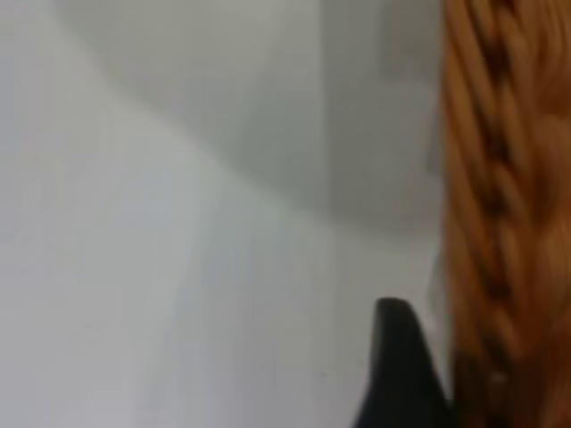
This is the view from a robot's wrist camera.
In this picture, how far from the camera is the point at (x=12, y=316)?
Approximately 29.5 centimeters
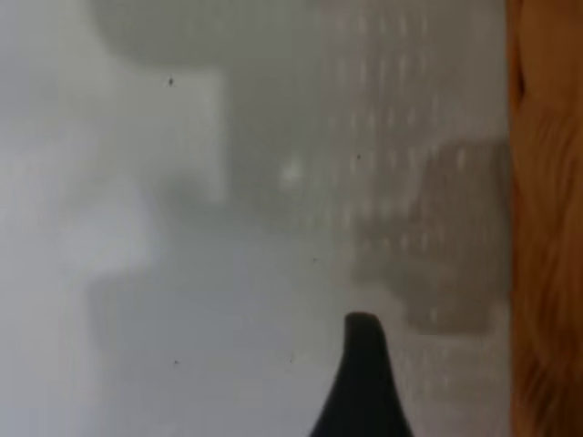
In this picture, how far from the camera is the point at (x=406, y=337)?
Approximately 18.6 centimeters
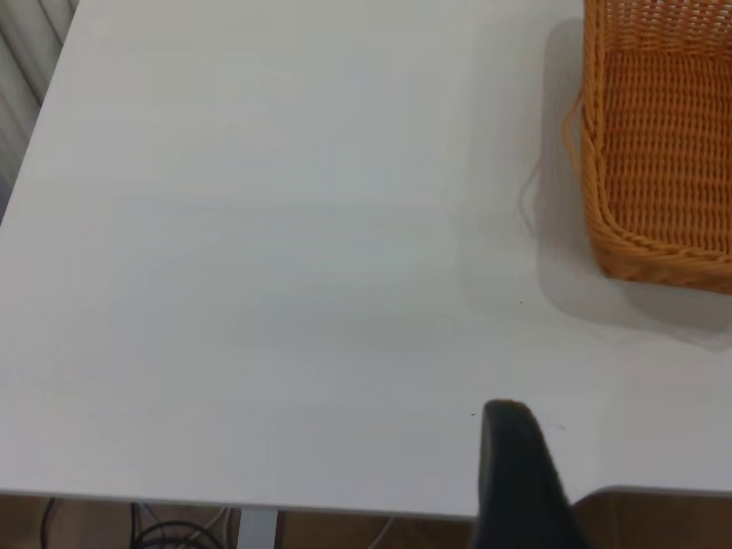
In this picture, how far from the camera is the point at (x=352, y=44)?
Approximately 62.6 centimeters
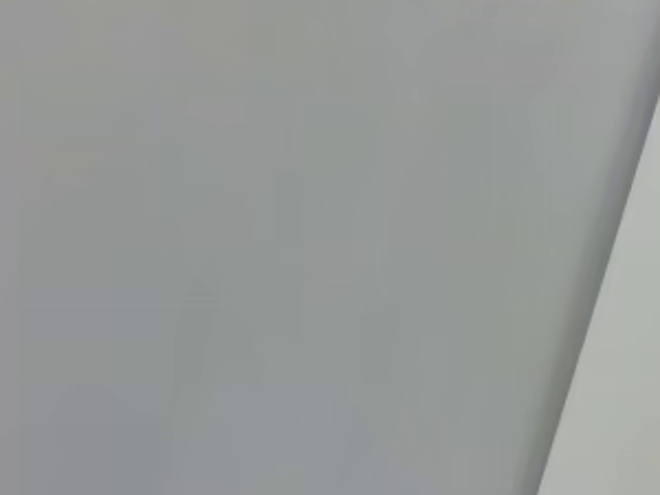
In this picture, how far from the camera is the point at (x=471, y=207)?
Approximately 67.7 centimeters
